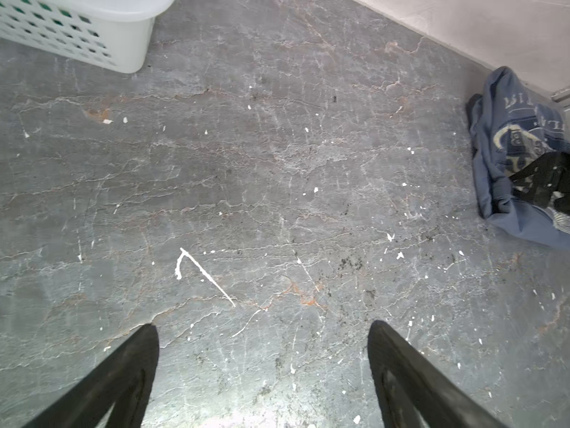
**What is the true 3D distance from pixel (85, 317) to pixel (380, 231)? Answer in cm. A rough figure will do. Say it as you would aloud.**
thirty-one centimetres

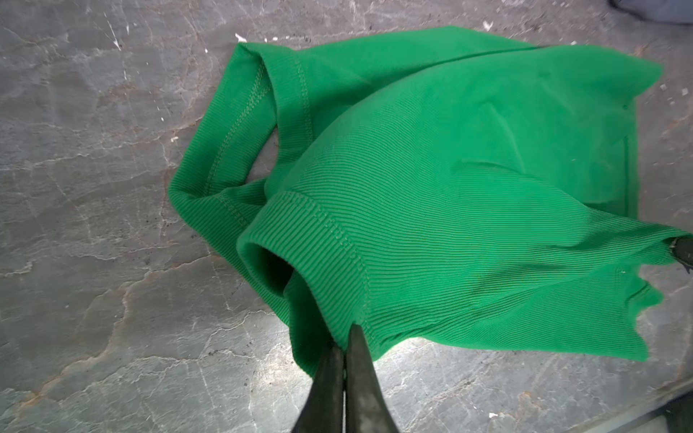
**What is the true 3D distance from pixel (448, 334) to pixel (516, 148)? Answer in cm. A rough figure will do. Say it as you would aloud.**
seventeen centimetres

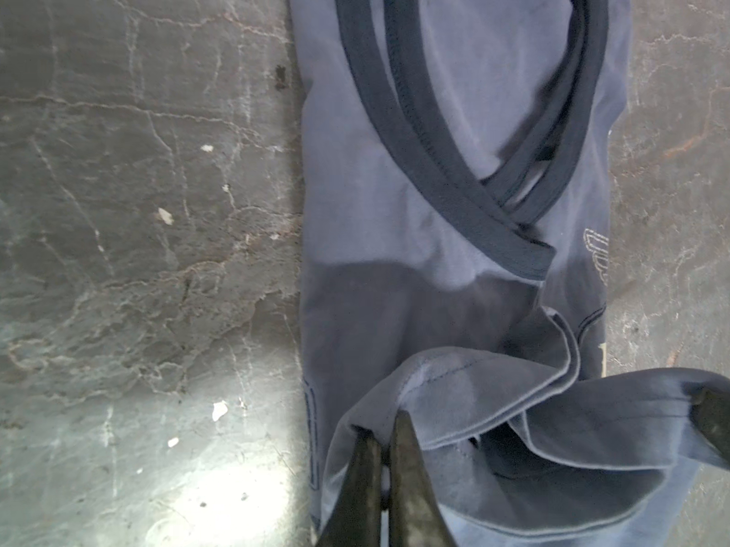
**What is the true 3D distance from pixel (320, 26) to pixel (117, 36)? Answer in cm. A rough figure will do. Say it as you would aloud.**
seven centimetres

